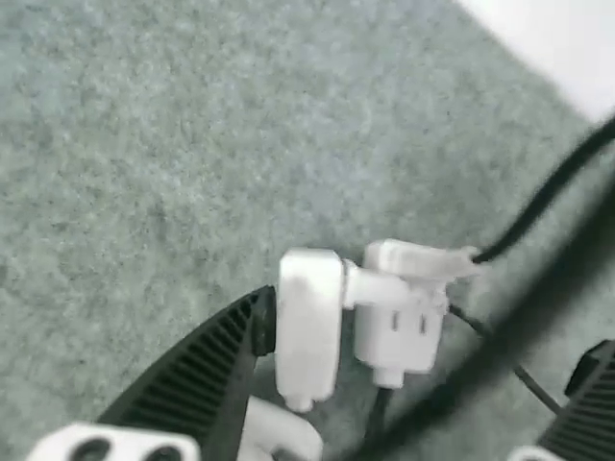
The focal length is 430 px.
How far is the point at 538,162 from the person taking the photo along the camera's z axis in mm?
208

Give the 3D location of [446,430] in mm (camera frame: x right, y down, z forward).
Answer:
(54, 83, 181)

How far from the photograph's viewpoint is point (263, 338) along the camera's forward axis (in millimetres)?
117

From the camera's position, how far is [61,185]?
15.1cm

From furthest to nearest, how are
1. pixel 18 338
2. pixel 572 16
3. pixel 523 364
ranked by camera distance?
pixel 572 16
pixel 523 364
pixel 18 338

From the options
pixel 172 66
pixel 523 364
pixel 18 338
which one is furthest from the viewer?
pixel 523 364

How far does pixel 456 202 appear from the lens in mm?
194

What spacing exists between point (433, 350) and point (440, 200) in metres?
0.066

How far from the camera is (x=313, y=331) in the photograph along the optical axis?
5.67 inches

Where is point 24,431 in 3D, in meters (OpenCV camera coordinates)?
(-0.096, 0.066, 0.141)

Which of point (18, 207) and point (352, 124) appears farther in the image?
point (352, 124)

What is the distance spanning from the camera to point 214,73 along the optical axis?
0.553 feet

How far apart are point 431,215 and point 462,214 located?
0.016 metres

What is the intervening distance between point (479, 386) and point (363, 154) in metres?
0.112

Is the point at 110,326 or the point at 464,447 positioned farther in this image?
the point at 464,447

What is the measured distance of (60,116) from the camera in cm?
15.3

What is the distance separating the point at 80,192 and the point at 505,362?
0.185 meters

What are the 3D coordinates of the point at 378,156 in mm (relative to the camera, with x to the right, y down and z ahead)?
(27, -32, 186)

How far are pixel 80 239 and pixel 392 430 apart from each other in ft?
0.456

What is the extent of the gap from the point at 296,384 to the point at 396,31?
153mm

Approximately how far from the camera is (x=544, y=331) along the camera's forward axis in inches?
7.83

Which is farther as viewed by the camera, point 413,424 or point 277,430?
point 413,424

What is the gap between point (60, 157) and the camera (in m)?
0.152
